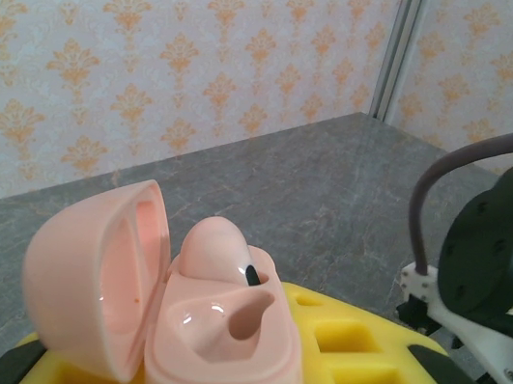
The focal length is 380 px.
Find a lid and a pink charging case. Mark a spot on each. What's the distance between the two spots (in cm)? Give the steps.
Lid: at (97, 276), depth ≈ 5.6 cm
Pink charging case: at (208, 334), depth ≈ 6.8 cm
Difference in the image plane ≈ 2.1 cm
Depth difference = 6.8 − 5.6 = 1.2 cm
Total distance = √(difference in the image plane² + depth difference²) = √(2.1² + 1.2²) = 2.4 cm
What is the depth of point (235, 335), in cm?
7.2
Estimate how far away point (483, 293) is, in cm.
14.5
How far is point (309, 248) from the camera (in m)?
0.439
